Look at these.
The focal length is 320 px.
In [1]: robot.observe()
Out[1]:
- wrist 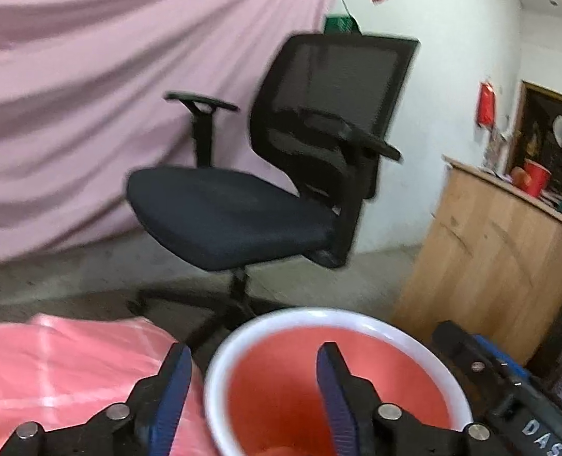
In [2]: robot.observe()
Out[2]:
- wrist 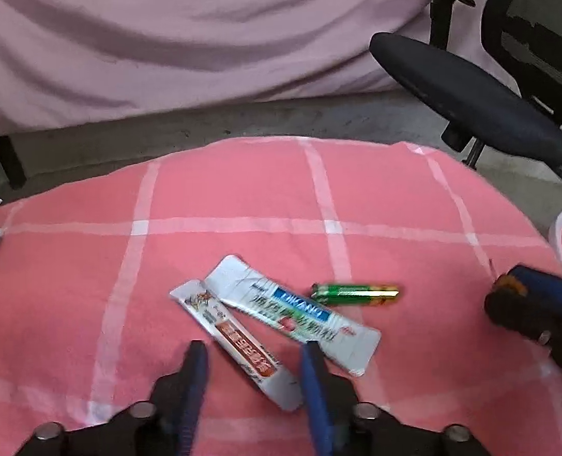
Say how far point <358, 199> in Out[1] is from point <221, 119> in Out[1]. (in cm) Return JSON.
{"result_cm": 58.7}

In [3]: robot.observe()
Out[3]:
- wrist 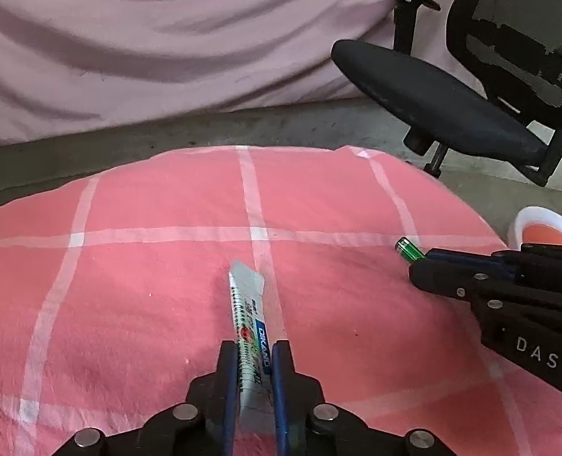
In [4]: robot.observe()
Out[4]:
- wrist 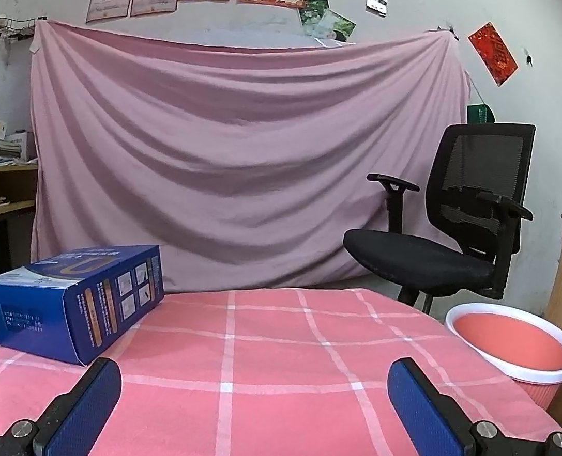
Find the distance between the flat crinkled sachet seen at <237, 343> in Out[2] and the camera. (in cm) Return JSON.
{"result_cm": 11.4}

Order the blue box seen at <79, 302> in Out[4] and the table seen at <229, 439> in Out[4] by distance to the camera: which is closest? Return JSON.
{"result": "table"}

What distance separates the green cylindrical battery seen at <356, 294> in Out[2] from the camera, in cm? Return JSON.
{"result_cm": 13.8}

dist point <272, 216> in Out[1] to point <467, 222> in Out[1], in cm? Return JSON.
{"result_cm": 44.4}

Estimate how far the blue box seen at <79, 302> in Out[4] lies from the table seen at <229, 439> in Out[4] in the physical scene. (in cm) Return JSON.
{"result_cm": 16.0}

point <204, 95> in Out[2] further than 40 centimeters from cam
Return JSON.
{"result": true}

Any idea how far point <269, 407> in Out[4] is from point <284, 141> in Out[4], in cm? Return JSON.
{"result_cm": 103.7}

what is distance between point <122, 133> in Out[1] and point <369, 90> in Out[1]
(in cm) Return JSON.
{"result_cm": 66.8}

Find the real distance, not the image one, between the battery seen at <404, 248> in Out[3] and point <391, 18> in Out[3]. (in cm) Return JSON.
{"result_cm": 86.4}

